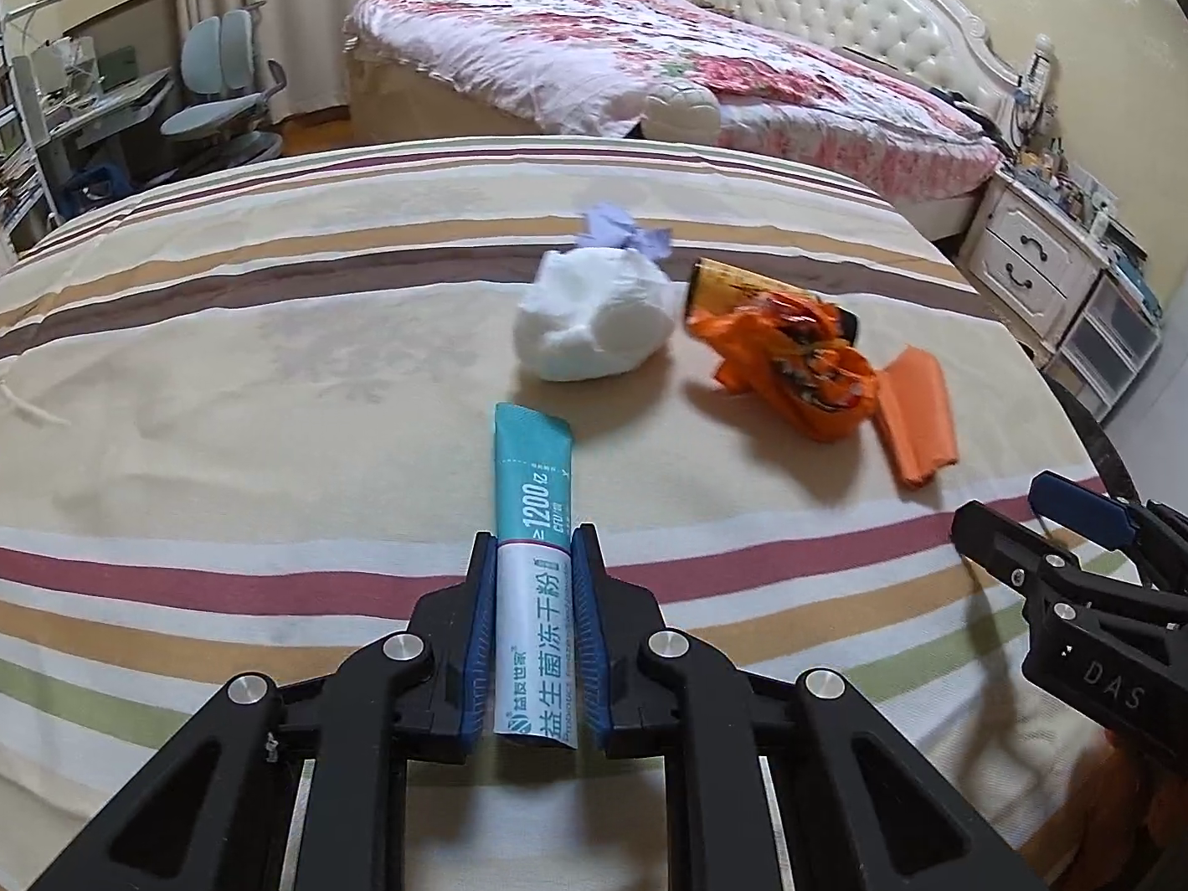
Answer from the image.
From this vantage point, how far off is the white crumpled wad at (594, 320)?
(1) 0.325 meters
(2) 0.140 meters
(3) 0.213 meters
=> 2
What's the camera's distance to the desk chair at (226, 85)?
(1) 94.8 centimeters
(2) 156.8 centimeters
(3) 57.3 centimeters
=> 2
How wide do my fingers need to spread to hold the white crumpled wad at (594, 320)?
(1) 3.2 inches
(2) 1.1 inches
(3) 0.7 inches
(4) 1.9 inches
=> 4
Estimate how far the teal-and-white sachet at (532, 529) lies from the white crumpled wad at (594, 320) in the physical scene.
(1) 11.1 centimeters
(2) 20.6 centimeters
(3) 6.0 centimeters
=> 3
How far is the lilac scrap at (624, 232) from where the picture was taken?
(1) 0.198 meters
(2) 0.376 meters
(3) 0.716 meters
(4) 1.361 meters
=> 1
